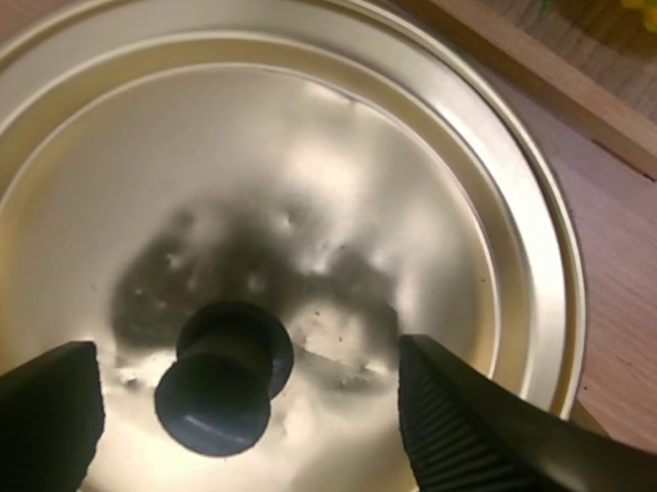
Question: How far into the scene is the golden metal pot lid seen at [315, 144], counting from the camera?
Options: 0.122 m | 0.056 m
Answer: 0.122 m

Question: So is pixel [143, 283] further from the camera than 0.2 m, would you say?
Options: Yes | No
Answer: No

Question: Depth comparison between pixel [81, 18] and pixel [266, 457]: which is farther?
Options: pixel [81, 18] | pixel [266, 457]
Answer: pixel [266, 457]

Question: Is it more than 0.063 m from the camera to pixel [221, 146]?
Options: No | Yes
Answer: Yes

